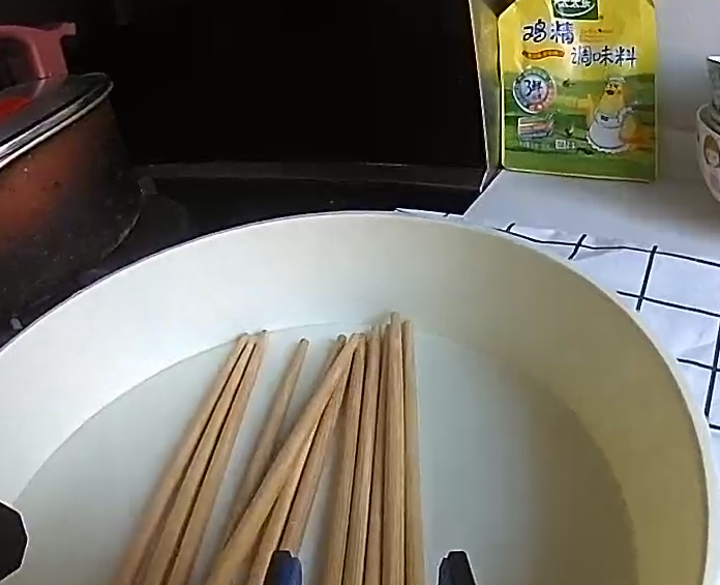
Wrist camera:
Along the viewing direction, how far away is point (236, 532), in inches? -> 8.5 in
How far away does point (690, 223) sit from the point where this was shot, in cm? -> 40.9 cm
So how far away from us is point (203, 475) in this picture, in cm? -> 24.6 cm
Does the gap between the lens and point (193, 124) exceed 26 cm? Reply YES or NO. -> YES
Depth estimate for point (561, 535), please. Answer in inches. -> 7.7 in
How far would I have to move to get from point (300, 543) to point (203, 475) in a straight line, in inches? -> 2.3 in
